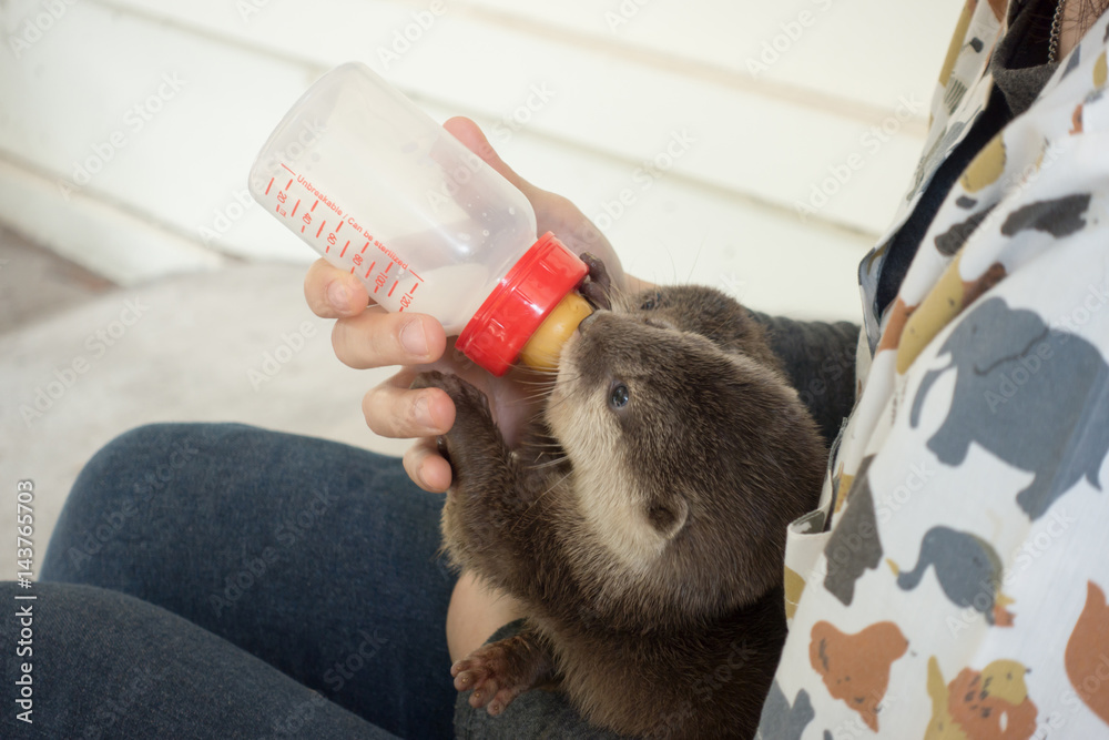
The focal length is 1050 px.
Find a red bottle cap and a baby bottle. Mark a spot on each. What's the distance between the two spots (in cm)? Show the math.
Red bottle cap: at (520, 304), depth ≈ 33.1 cm
Baby bottle: at (419, 220), depth ≈ 34.4 cm
Difference in the image plane ≈ 4.4 cm
Depth difference = 34.4 - 33.1 = 1.3 cm
Straight-line distance = √(difference in the image plane² + depth difference²) = √(4.4² + 1.3²) = 4.6 cm
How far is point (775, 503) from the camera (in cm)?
33.4
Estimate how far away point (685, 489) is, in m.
0.343
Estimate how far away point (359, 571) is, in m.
0.405
